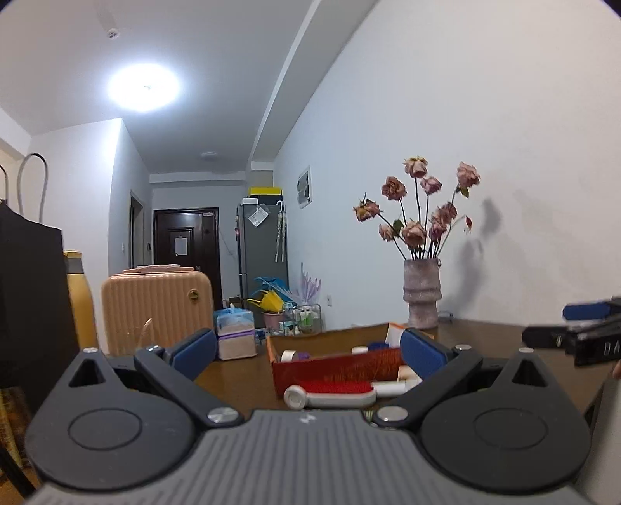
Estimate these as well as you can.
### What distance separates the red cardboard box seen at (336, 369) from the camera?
Roughly 0.50 m.

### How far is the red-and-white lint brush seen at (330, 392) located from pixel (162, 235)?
Looks like 4.95 m.

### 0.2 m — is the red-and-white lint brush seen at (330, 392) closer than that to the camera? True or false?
false

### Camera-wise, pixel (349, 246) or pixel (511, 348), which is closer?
Pixel (511, 348) is the nearer one.

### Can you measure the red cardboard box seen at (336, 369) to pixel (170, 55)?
It's about 2.52 m.

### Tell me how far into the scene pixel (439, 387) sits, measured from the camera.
About 0.07 m from the camera.

